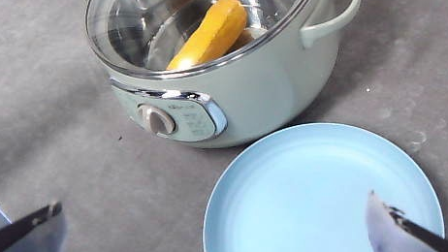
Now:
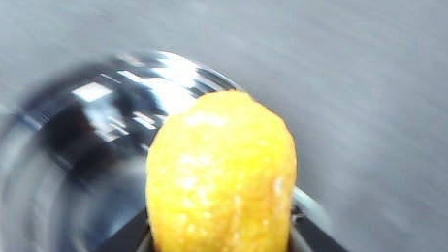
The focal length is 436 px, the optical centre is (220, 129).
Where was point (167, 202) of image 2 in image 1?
moved
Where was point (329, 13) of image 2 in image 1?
out of view
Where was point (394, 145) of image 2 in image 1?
out of view
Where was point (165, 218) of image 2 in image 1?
moved
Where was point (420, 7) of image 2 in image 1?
out of view
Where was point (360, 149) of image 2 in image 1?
out of view
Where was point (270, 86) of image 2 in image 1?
out of view
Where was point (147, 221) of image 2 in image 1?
on the gripper
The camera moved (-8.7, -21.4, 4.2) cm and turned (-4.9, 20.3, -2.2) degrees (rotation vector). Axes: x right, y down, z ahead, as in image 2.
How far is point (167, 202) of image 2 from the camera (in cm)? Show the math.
Same point in image 1: it moved, so can't triangulate
Estimated depth ≈ 9.8 cm
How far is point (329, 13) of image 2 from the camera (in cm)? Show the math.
Same point in image 1: out of view, so can't triangulate
Estimated depth ≈ 58.8 cm
